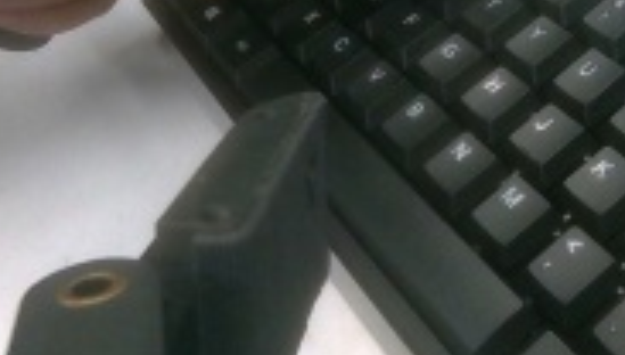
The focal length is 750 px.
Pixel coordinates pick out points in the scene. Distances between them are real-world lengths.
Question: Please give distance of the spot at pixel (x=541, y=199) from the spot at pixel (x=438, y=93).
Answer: 1.8in.

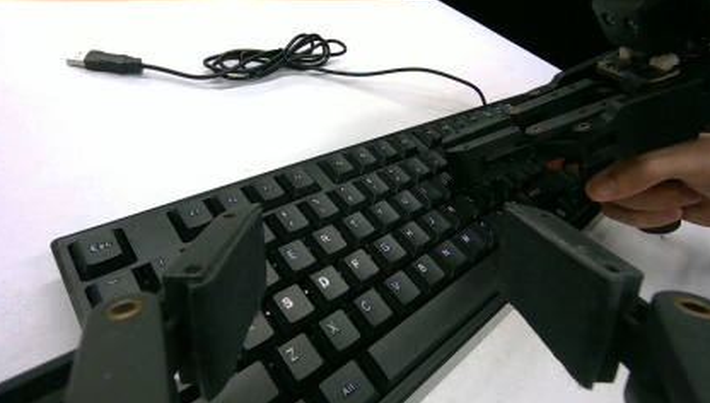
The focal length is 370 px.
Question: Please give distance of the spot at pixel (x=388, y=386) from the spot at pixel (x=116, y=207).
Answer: 6.1in.

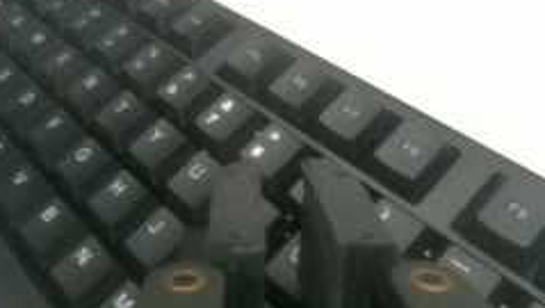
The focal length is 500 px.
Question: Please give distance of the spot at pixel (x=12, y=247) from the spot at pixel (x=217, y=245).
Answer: 3.7in.

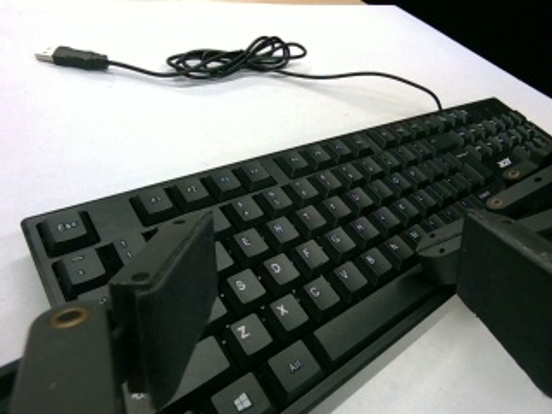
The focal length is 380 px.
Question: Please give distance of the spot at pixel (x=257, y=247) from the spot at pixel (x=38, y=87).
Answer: 7.8in.

